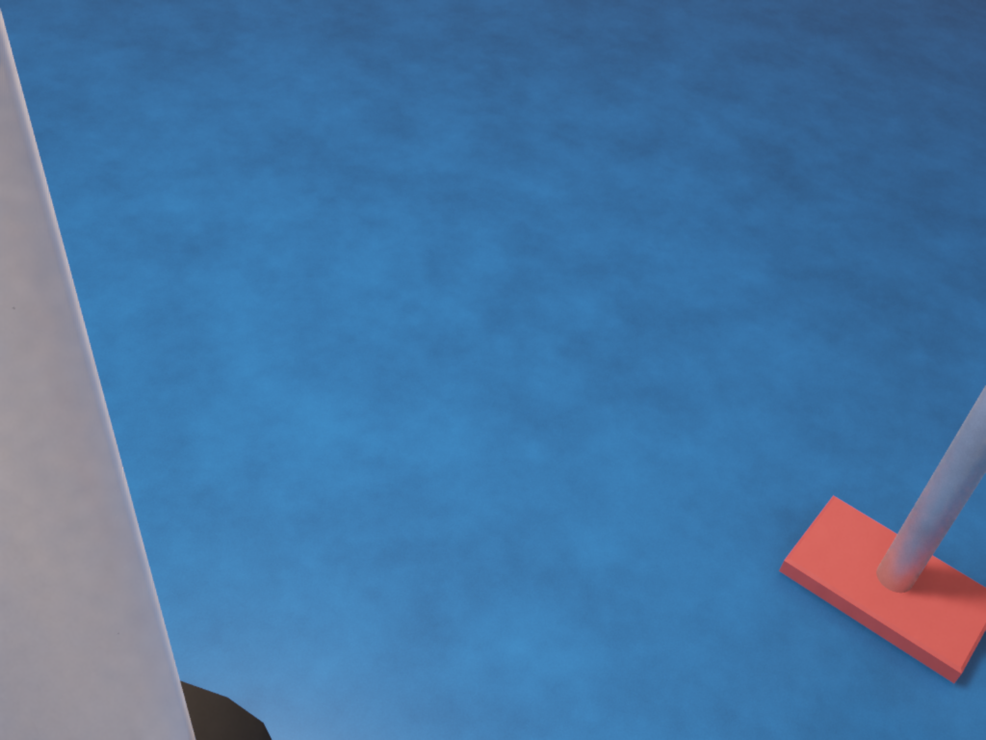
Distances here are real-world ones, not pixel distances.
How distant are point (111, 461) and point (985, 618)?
588mm

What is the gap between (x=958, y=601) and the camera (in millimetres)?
705

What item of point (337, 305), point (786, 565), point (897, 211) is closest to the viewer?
point (786, 565)

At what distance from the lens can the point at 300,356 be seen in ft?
2.657

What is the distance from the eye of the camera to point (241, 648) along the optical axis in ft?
2.104

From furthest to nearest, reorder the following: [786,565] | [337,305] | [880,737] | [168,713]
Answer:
[337,305], [786,565], [880,737], [168,713]

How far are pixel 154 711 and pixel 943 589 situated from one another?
0.531 meters

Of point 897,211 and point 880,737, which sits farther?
point 897,211

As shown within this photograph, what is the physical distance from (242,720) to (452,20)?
2.902 feet

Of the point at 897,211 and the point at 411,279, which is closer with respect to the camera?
the point at 411,279

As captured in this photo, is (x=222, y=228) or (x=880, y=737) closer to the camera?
(x=880, y=737)

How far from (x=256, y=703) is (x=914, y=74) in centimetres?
96.3

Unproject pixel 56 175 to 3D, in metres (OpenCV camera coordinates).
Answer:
(-0.351, -0.156, 0.923)

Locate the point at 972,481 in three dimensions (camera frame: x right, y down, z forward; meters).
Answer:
(0.263, 0.061, 0.630)

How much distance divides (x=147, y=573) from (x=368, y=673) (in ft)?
1.091

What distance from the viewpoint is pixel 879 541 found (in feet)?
2.401

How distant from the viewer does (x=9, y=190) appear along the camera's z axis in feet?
0.702

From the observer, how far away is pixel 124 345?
79.8cm

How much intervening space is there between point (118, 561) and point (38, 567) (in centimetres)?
3.2

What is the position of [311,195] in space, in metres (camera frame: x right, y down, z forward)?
(-0.149, -0.144, 0.945)

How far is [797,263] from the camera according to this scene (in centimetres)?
95.6

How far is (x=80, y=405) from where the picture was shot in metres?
0.258

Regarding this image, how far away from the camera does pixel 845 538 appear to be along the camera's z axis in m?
0.730
